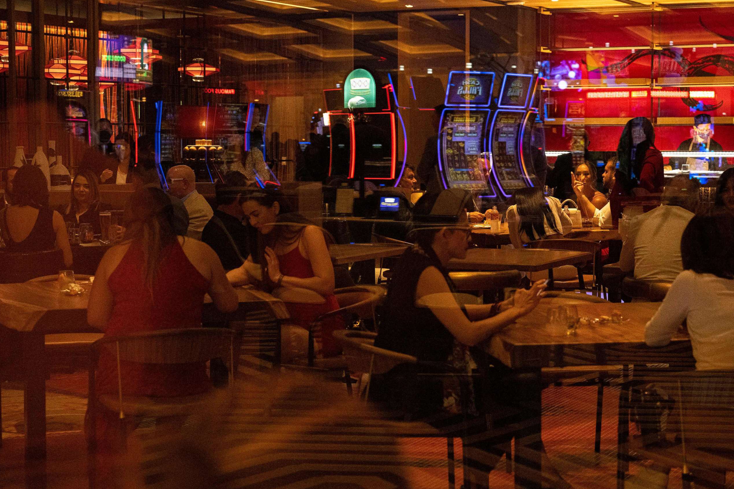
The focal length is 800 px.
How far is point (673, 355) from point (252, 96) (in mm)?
11502

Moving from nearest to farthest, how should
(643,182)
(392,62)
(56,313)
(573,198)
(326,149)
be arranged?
(56,313) < (643,182) < (573,198) < (326,149) < (392,62)

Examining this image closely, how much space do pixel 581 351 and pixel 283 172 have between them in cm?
1022

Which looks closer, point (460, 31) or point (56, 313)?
point (56, 313)

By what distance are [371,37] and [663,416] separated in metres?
12.1

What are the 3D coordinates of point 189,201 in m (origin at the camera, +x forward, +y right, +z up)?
(4.67, -1.04, 0.25)

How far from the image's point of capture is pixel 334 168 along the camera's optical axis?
912 cm

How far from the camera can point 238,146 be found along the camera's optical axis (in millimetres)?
10296

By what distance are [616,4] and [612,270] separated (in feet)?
19.6

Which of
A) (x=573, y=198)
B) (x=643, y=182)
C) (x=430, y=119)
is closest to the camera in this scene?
(x=643, y=182)

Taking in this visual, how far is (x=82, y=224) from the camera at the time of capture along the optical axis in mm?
4270

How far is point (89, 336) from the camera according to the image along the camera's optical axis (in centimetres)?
312

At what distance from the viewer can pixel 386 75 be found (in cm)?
1183

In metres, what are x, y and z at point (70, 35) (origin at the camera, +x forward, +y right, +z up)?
(10.02, -3.73, 2.63)

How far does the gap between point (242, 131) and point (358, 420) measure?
8.52 metres

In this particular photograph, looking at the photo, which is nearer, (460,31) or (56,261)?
(56,261)

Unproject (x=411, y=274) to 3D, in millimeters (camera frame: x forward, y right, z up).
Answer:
(2318, 130, -89)

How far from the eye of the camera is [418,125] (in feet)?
37.5

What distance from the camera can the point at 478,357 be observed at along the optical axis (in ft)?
7.56

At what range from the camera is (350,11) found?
13.1 metres

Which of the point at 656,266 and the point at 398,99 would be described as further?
the point at 398,99

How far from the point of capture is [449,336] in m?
2.28

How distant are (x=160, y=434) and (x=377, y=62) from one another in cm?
1207
